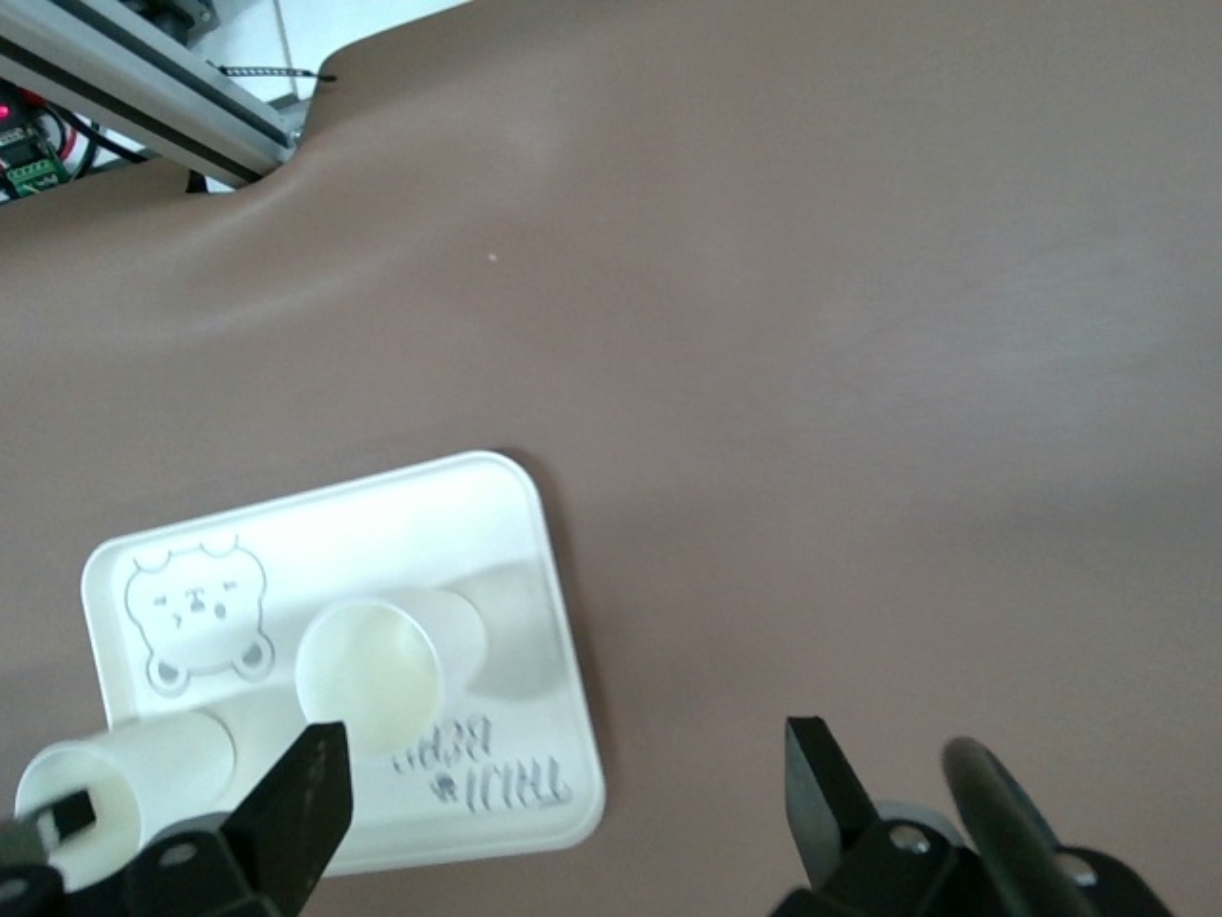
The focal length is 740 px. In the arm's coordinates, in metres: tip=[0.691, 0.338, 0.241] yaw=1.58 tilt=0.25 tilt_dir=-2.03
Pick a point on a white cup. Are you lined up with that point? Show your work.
White cup: at (159, 772)
Where the gripper would land: (692, 569)
Offset right in the image ≈ -0.282 m
Offset up in the image ≈ -0.106 m
Image right, in the arm's axes = (cos(yaw), sin(yaw)) = (cos(1.58), sin(1.58)) = (-0.009, 1.000)
Image up, in the arm's axes = (-sin(yaw), cos(yaw)) = (-1.000, -0.009)
Move = offset right * image right + offset up * image up = -0.282 * (-0.009, 1.000) + (-0.106) * (-1.000, -0.009) = (0.109, -0.281) m
Target = tip + move = (0.691, 0.338) + (0.109, -0.281) = (0.800, 0.057) m
Distance to move = sqrt(0.109^2 + (-0.281)^2) = 0.301 m
Lined up (within 0.02 m)? 0.301 >= 0.02, so no
